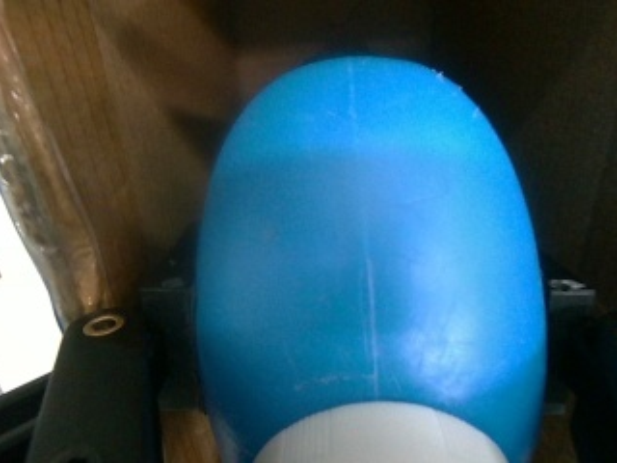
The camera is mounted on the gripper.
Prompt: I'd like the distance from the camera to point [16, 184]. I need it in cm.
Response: 5 cm.

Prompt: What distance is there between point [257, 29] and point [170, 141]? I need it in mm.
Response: 125 mm.

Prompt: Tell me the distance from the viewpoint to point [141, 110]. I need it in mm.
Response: 87 mm.

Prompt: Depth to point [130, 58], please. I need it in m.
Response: 0.08 m.

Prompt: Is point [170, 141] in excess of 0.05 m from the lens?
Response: Yes.

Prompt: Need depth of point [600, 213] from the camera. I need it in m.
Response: 0.09 m.

